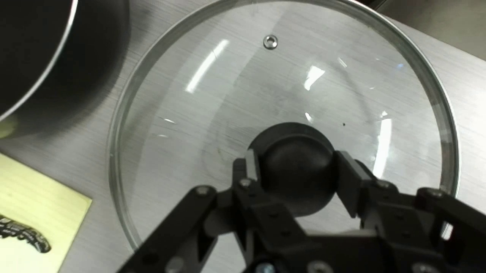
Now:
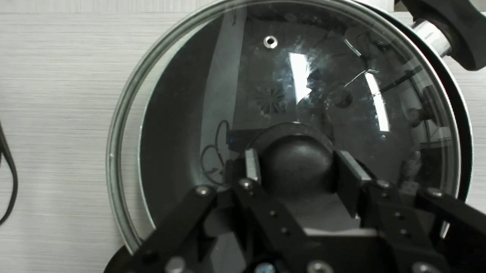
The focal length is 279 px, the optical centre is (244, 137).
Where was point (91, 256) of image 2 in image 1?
out of view
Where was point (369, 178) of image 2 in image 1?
on the gripper
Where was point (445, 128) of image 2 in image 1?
out of view
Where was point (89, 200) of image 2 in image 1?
out of view
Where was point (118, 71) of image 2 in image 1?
out of view
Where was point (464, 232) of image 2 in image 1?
on the gripper
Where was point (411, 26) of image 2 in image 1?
out of view
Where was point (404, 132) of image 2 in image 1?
out of view
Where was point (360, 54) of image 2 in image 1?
out of view
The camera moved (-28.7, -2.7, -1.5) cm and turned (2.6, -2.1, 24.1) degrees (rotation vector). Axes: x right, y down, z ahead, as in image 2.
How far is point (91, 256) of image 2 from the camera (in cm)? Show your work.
In image 1: out of view, so can't triangulate
Depth ≈ 33.1 cm
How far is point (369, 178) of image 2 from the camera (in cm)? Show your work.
In image 1: it moves with the camera, so can't triangulate
Depth ≈ 13.4 cm
